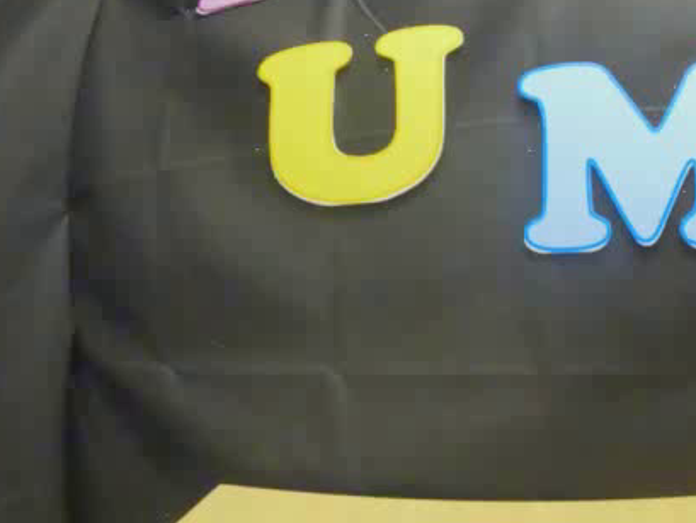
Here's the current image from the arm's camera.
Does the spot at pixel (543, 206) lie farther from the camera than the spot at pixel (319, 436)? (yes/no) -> No
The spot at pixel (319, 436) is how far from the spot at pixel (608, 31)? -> approx 0.845 meters
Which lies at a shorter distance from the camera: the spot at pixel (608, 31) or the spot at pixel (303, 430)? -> I'd say the spot at pixel (608, 31).
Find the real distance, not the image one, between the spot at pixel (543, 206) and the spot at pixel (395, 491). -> Around 0.543 meters.
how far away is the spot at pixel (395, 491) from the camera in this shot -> Maybe 0.785 meters.
